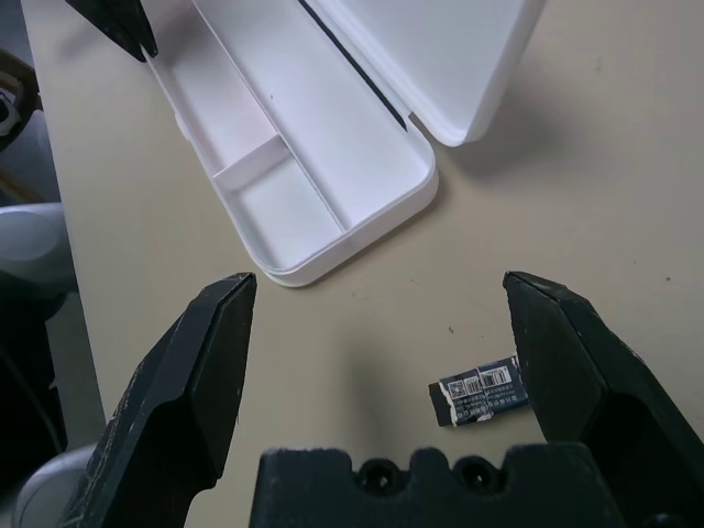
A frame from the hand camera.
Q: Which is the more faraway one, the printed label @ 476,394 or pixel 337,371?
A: Pixel 337,371 is the farther one.
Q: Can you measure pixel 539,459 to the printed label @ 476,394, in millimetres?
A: It's about 82 millimetres.
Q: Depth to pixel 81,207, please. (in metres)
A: Maybe 0.221 metres.
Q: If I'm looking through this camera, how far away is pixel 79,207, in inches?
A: Looks like 8.7 inches.
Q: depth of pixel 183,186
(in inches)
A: Maybe 8.3 inches.
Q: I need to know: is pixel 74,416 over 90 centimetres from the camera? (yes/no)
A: no
